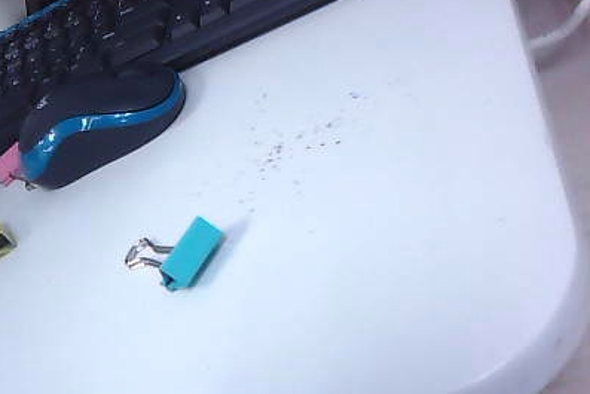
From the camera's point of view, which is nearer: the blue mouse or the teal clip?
The teal clip is closer.
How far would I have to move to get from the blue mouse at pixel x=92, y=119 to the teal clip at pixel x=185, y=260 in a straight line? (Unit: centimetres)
About 12.6 centimetres.
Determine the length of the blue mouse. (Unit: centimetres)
around 9.2 centimetres
